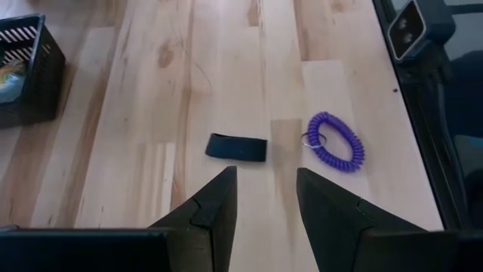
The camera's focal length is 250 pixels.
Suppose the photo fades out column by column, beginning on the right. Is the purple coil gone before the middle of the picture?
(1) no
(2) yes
2
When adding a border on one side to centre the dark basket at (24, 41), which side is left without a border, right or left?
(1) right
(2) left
1
